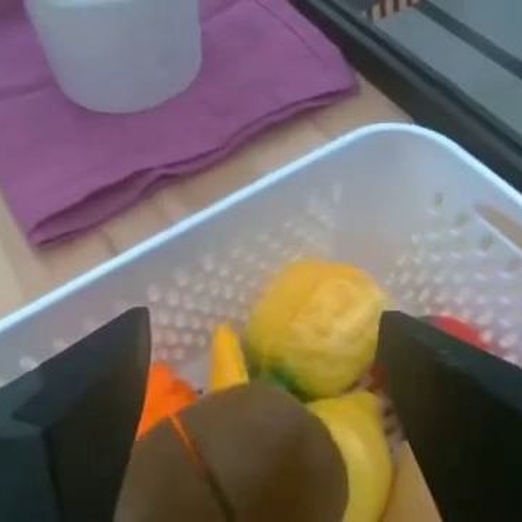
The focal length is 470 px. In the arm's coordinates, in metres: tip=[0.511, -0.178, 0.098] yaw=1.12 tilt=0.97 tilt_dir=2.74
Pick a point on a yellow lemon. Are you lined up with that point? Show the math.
Yellow lemon: pixel (316, 322)
Spot straight below the gripper: (269, 380)
Error right in the picture ≈ 0.019 m
Error up in the picture ≈ 0.030 m
Picture right, in the arm's axes = (cos(yaw), sin(yaw)) = (cos(1.12), sin(1.12)) = (0.436, 0.900)
Picture up, in the arm's axes = (-sin(yaw), cos(yaw)) = (-0.900, 0.436)
Move = error right · picture right + error up · picture up = 0.019 · (0.436, 0.900) + 0.030 · (-0.900, 0.436) = (-0.019, 0.030) m
Goal = tip + move = (0.511, -0.178) + (-0.019, 0.030) = (0.492, -0.148) m
Length of the move = √((-0.019)² + 0.030²) = 0.036 m
Lined up (within 0.02 m)? 0.036 ≥ 0.02, so no
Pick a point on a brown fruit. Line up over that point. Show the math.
Brown fruit: pixel (226, 450)
Spot straight below the gripper: (269, 380)
Error right in the picture ≈ -0.011 m
Error up in the picture ≈ -0.020 m
Picture right, in the arm's axes = (cos(yaw), sin(yaw)) = (cos(1.12), sin(1.12)) = (0.436, 0.900)
Picture up, in the arm's axes = (-sin(yaw), cos(yaw)) = (-0.900, 0.436)
Move = error right · picture right + error up · picture up = -0.011 · (0.436, 0.900) + (-0.020) · (-0.900, 0.436) = (0.013, -0.019) m
Goal = tip + move = (0.511, -0.178) + (0.013, -0.019) = (0.524, -0.197) m
Length of the move = √(0.013² + (-0.019)²) = 0.023 m
Already lined up (within 0.02 m)? 0.023 ≥ 0.02, so no
